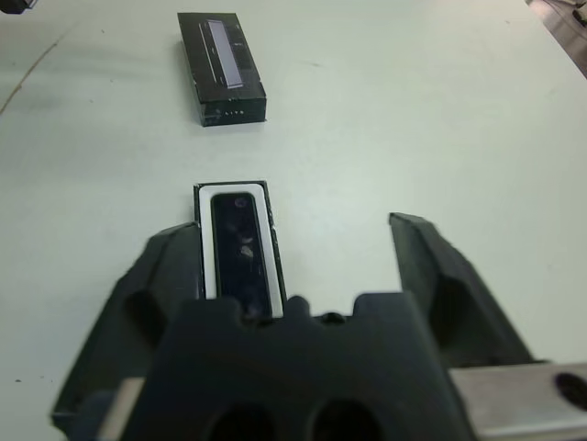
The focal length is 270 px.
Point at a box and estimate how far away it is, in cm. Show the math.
Position in the image: (231, 96)
Endpoints: (190, 74), (253, 59)
Span in pixels = sqrt((253 - 190)**2 + (74 - 59)**2) = 65 px
Actual span ~ 5.4 cm
Depth = focal length * actual span / span in pixels = 270 * 5.4 / 65 = 22.4 cm
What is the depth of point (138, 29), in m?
0.26
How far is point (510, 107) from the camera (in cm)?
33.0
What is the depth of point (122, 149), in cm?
20.3
